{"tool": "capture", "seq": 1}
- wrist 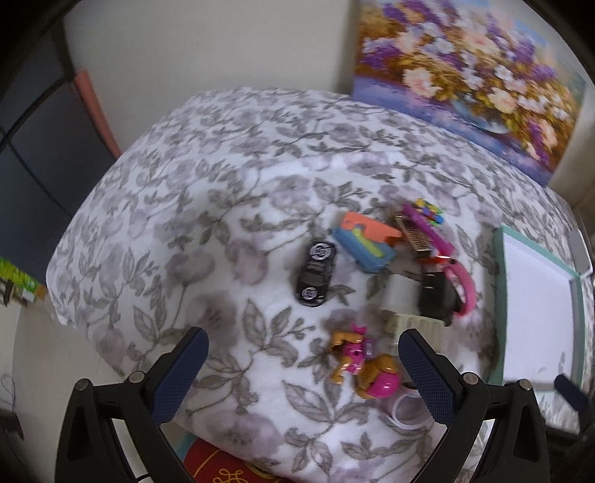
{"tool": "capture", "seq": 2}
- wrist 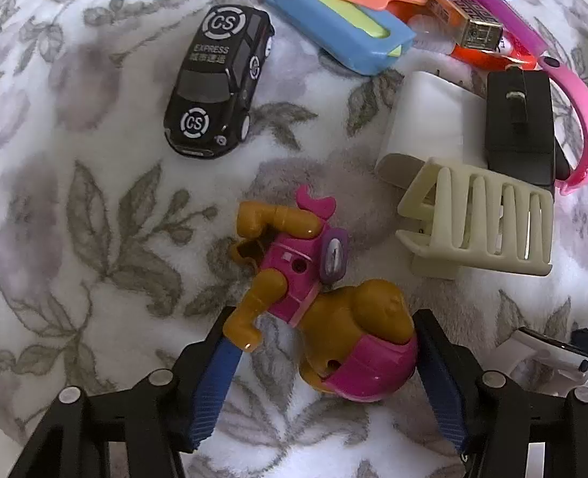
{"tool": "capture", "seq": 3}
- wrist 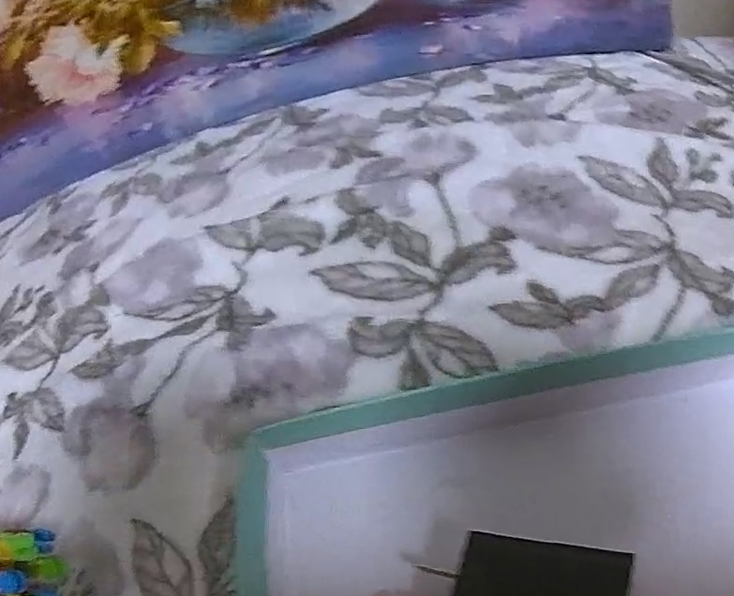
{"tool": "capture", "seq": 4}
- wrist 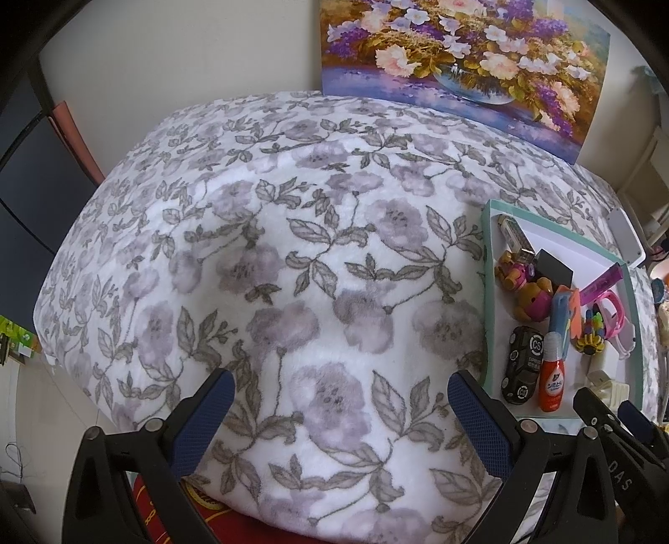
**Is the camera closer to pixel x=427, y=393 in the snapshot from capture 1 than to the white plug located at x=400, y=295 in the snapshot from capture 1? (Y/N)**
Y.

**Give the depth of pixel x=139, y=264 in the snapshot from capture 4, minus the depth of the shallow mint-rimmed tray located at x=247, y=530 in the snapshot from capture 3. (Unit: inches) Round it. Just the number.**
3

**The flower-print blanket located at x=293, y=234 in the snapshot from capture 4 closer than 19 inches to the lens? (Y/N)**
Y.

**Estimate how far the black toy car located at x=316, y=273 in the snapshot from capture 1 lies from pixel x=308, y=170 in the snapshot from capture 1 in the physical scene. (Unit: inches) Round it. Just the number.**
7

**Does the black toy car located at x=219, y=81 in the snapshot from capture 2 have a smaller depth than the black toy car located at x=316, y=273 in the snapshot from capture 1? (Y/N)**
Y.

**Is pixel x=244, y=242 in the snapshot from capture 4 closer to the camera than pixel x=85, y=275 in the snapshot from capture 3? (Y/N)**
Y.

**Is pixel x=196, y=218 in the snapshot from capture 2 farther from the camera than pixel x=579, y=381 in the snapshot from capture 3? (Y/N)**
N.

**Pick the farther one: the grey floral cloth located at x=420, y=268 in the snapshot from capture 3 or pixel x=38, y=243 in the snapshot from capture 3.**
pixel x=38, y=243 in the snapshot from capture 3

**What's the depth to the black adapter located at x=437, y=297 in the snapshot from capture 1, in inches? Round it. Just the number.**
7

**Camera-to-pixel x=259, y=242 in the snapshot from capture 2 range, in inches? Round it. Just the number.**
4

